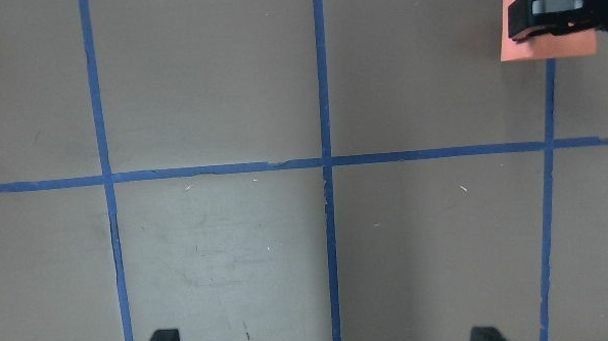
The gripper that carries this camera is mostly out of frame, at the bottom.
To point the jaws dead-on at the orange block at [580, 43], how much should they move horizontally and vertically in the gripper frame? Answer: 24.7 cm to the right / 14.0 cm up
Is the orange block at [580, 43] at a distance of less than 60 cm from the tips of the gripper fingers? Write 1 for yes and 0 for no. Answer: 1
